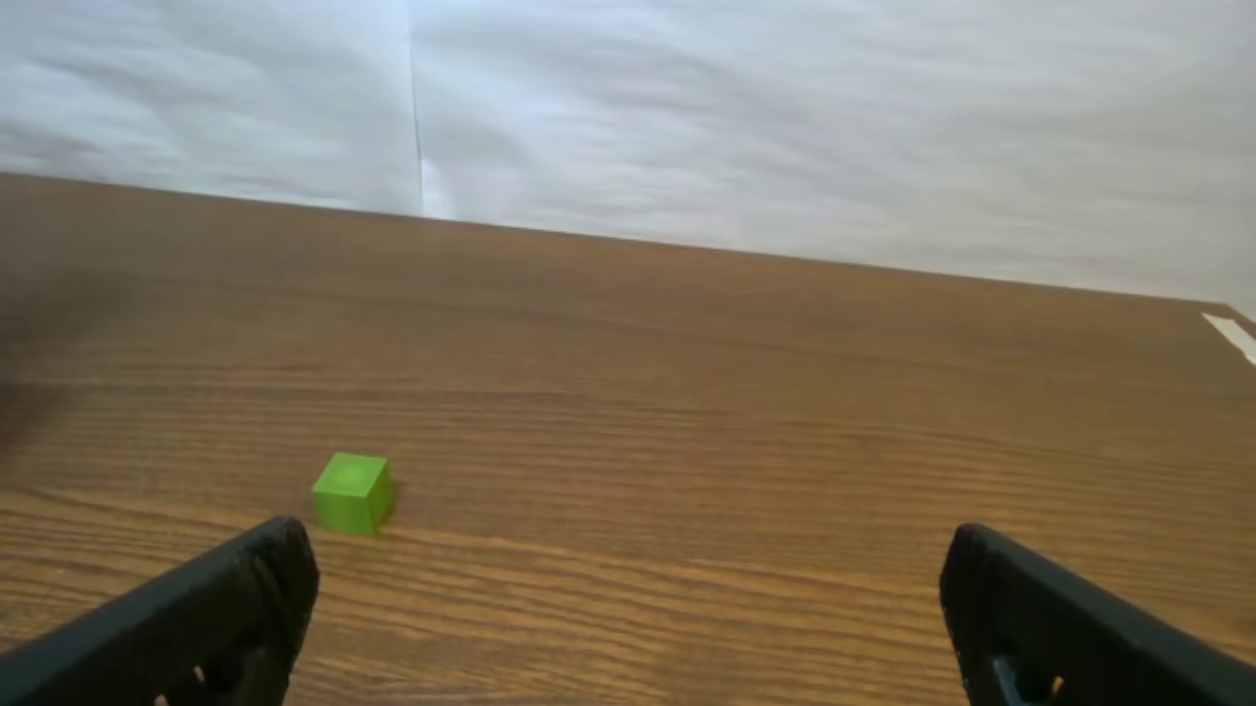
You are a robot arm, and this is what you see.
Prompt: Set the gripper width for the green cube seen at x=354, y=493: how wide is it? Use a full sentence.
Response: Measured across, the green cube seen at x=354, y=493 comes to 3.5cm.

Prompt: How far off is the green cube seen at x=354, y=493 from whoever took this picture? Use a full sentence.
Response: The green cube seen at x=354, y=493 has a depth from the camera of 29.2cm.

